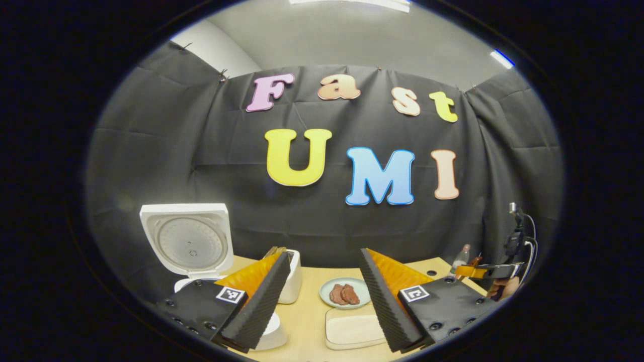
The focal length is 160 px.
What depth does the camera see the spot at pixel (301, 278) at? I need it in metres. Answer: Roughly 0.624 metres from the viewpoint.
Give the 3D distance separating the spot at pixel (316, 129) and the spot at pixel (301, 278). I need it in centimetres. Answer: 84.5 centimetres
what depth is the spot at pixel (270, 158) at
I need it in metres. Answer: Roughly 0.821 metres.
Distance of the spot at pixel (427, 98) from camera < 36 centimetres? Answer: no
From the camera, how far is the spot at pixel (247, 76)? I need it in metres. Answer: The spot at pixel (247, 76) sits about 0.855 metres away.
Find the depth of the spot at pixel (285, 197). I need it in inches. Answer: Roughly 31.9 inches.
